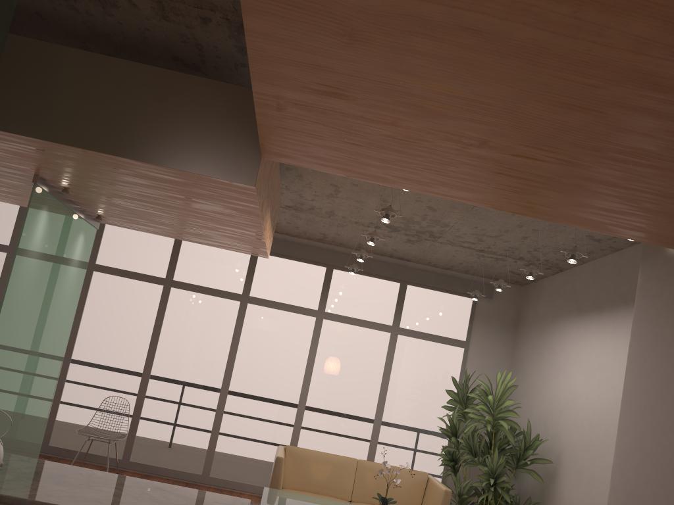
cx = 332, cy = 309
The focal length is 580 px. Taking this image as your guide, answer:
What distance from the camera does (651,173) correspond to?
2.57m

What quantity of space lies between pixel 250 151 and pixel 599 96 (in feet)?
6.32

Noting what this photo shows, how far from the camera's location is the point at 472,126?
8.10 ft

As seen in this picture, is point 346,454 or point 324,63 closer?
point 324,63

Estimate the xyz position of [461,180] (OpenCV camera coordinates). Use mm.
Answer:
(682, -683, 3087)

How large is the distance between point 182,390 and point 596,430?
15.9 feet

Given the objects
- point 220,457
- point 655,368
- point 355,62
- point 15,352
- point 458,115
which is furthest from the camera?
point 220,457

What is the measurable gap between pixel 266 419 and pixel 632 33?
646 centimetres

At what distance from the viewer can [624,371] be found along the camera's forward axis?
5.13 meters

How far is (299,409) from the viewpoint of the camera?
7.56 metres

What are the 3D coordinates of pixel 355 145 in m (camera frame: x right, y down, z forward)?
(0.11, -0.82, 2.91)

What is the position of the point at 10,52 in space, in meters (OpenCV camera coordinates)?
(-1.84, -1.47, 3.31)

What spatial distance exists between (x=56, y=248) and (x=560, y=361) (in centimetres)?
513

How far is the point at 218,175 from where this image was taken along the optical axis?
3.33m

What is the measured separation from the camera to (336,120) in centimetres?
268

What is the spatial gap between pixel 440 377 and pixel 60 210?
5080 mm

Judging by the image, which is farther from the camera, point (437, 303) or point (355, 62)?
point (437, 303)

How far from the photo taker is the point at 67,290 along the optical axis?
4986mm

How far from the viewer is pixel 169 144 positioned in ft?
10.9

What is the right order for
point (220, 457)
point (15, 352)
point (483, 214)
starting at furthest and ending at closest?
point (220, 457), point (483, 214), point (15, 352)

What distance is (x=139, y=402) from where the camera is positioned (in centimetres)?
742

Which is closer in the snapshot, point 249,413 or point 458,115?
point 458,115

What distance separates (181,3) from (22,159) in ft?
5.07
